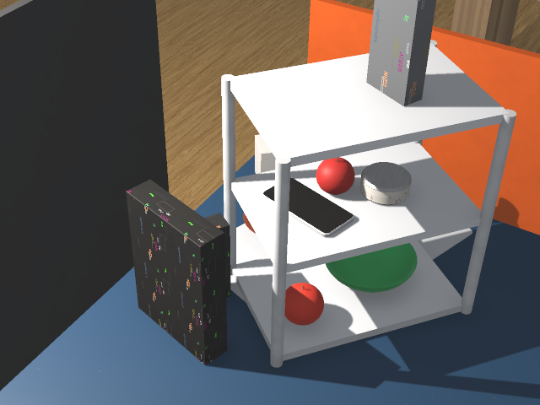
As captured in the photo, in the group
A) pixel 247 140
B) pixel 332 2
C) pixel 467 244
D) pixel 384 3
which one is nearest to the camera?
pixel 384 3

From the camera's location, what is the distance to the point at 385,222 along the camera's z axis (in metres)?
1.403

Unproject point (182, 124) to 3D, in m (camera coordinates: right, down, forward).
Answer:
(-0.365, -0.327, 3.580)

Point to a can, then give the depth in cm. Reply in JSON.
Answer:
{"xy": [386, 183], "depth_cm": 142.9}

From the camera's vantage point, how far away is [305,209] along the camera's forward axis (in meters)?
1.413

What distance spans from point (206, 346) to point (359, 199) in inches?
13.97

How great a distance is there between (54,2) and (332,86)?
633 mm

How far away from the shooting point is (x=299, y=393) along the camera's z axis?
1.396 metres

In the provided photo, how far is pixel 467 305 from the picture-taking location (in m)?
1.532

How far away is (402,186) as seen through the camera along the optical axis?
1.423 meters

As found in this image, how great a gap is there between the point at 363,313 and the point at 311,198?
0.240m

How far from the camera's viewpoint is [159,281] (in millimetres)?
1431

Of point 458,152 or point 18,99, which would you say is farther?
point 458,152

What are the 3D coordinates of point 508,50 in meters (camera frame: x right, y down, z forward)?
(0.492, -0.314, 1.765)

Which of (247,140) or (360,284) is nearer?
(360,284)

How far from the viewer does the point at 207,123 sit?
3588 millimetres

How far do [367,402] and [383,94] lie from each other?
496 millimetres

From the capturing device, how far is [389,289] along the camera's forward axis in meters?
1.527
